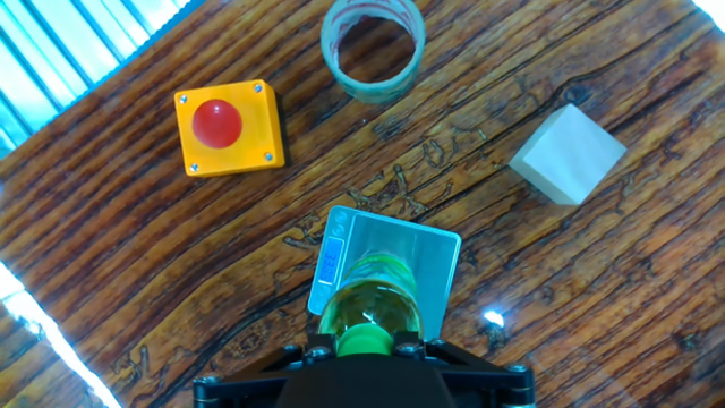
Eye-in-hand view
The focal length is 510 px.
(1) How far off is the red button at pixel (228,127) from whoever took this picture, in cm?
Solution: 41.2cm
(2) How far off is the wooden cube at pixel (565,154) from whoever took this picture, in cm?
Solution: 41.4cm
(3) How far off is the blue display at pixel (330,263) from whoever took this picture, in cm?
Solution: 48.0cm
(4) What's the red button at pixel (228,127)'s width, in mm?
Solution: 38mm
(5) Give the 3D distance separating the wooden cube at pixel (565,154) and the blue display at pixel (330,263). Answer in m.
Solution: 0.227m
